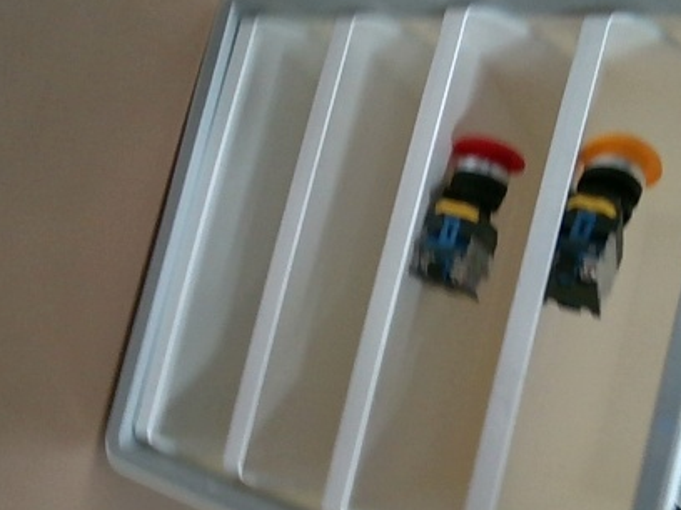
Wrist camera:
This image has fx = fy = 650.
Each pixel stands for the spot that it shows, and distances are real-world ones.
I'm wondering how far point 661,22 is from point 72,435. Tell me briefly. 359 mm
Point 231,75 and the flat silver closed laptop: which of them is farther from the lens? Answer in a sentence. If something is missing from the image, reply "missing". missing
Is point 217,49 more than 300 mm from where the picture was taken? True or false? true
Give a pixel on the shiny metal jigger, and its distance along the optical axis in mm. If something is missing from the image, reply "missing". missing
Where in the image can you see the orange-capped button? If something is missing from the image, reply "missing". 600,222
